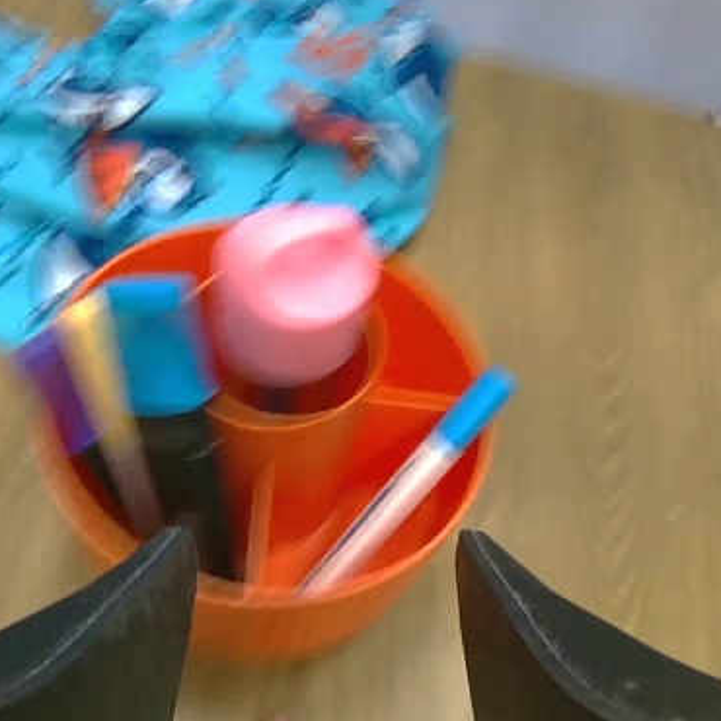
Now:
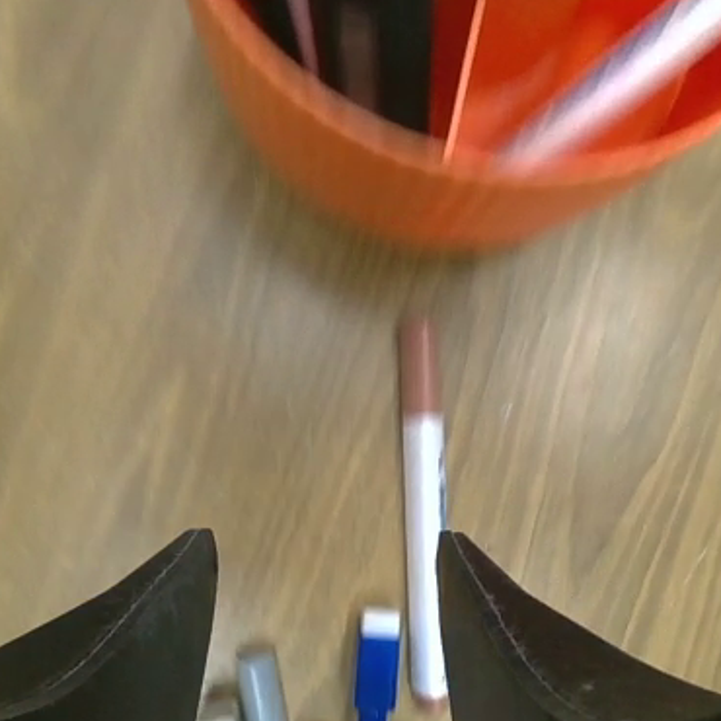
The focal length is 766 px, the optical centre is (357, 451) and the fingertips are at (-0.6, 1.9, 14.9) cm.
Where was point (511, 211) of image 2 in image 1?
[329, 621]
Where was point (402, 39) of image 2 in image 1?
[219, 522]
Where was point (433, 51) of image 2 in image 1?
[231, 528]
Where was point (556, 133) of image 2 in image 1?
[343, 560]
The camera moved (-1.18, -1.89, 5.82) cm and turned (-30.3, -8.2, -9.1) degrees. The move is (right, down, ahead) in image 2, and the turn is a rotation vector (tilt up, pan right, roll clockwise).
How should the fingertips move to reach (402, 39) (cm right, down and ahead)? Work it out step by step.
Same point in image 1: (219, 522)
Lens distortion: small
With the camera's turn undone = (219, 522) rotated by (30.3, 8.2, 9.1) degrees = (348, 80)
Parallax in x = 348 − 402 = -54 px
Pixels from centre = 348 − 357 = -9 px
Depth = (focal length × move right − pixels from centre × move ahead) ÷ parallax = (766 × (-1.18) − (-9) × 5.82) ÷ (-54) = (-903.88 − (-52.38)) ÷ (-54) = -851.5 ÷ (-54) = 15.8 cm
Right of the camera = (x − centre x) × depth ÷ focal length = (402 − 357) × 15.8 ÷ 766 = 0.9 cm
Down from the camera = (y − centre y) × depth ÷ focal length = (39 − 451) × 15.8 ÷ 766 = -8.5 cm
From the fingertips = (right, down, depth) − fingertips = (0.9, -8.5, 15.8) − (-0.6, 1.9, 14.9) = (1.5, -10.4, 0.9) cm
Between the fingers? no
